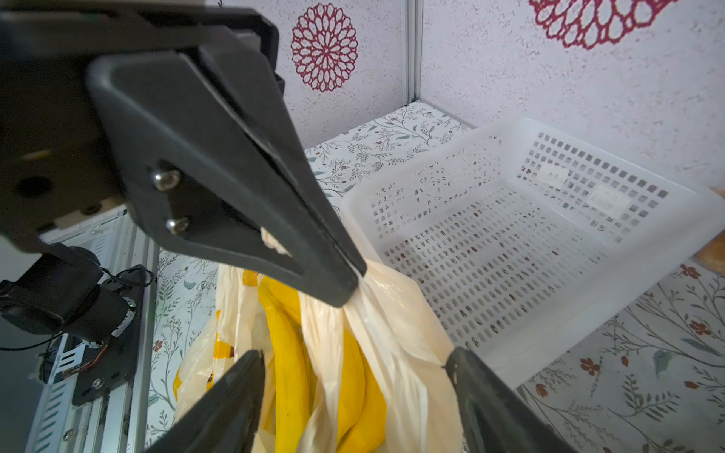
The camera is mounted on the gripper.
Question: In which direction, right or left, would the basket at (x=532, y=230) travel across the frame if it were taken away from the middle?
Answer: Right

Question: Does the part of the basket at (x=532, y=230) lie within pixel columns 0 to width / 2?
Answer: No

